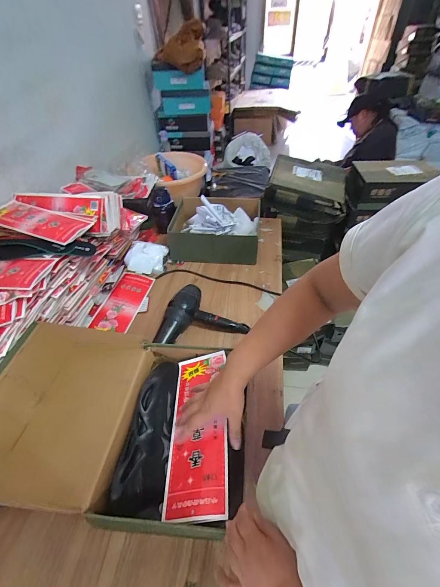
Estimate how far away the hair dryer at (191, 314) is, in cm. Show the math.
Opposite edges: (153, 341), (250, 328)
Real size ≈ 28.6 cm
Size in the image = √((250 - 153)² + (341 - 328)²) = 98 px
Focal length ≈ 280 px
Distance = focal length × real size / size in the image = 280 × 28.6 / 98 = 81.7 cm
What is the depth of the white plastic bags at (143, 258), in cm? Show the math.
Opposite edges: (124, 257), (166, 257)
Real size ≈ 15.0 cm
Size in the image = 166 - 124 = 42 px
Distance = focal length × real size / size in the image = 280 × 15.0 / 42 = 100.0 cm
